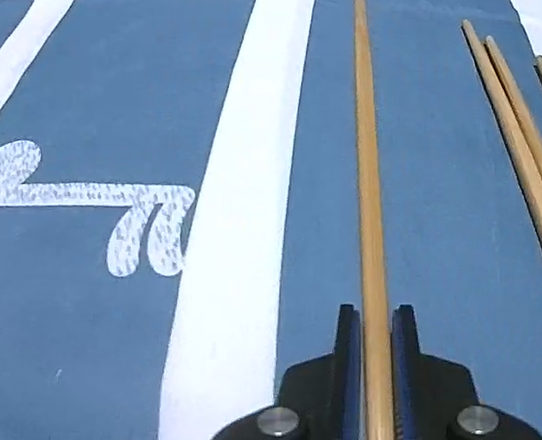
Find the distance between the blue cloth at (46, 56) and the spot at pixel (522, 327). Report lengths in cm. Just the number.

23.0

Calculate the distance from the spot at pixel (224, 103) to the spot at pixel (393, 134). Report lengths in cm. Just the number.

6.4

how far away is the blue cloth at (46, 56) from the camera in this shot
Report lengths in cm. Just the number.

22.1

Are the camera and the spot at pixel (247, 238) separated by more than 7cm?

Yes.

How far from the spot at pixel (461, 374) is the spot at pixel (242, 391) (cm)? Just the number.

5.8

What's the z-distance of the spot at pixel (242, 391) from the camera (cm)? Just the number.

12.5

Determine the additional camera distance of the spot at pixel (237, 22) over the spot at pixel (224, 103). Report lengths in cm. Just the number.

3.5

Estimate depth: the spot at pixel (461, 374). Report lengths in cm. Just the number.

8.9

